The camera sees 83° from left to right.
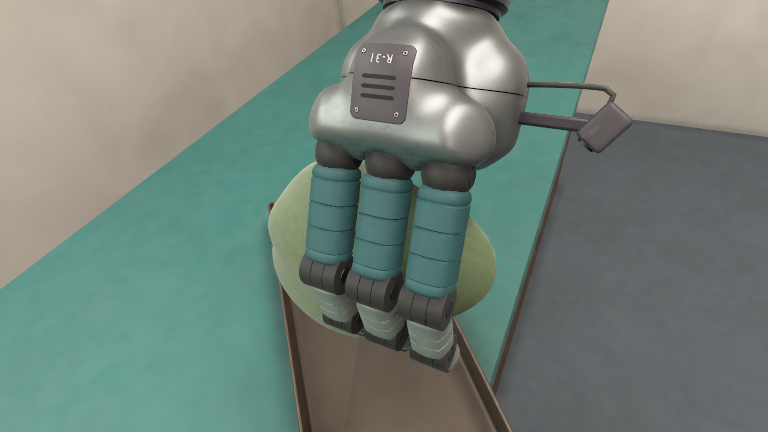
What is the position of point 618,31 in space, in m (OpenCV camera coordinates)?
(1.208, -0.950, 2.236)

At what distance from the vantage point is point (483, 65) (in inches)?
9.77

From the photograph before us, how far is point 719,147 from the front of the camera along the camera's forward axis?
2.230 m

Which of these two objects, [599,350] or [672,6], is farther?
[672,6]

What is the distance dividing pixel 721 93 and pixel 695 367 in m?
1.547

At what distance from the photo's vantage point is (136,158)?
1.794m

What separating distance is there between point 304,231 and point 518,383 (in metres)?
1.261

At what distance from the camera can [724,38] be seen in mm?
2065

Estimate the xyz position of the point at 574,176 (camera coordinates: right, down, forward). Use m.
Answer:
(0.955, -0.198, 2.176)

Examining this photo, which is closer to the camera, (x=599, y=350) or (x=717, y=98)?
(x=599, y=350)

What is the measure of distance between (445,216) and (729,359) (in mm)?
1687

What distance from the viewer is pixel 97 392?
594 millimetres

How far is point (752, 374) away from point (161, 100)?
2.380 meters

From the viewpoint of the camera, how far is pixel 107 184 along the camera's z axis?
5.602ft

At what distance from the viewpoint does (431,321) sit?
252mm

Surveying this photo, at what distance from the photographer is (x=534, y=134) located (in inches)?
37.06

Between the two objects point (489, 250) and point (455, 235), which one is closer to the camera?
point (455, 235)

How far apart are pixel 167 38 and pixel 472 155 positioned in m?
1.961

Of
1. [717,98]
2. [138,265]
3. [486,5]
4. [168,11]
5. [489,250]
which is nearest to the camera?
[486,5]

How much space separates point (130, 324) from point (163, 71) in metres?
1.476

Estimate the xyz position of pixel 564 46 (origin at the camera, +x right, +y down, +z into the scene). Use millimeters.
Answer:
(520, -488, 1250)

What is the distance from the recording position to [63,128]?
151.8 centimetres

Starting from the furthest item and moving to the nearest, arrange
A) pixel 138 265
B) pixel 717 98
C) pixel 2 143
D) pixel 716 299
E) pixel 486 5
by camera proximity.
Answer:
pixel 717 98
pixel 716 299
pixel 2 143
pixel 138 265
pixel 486 5
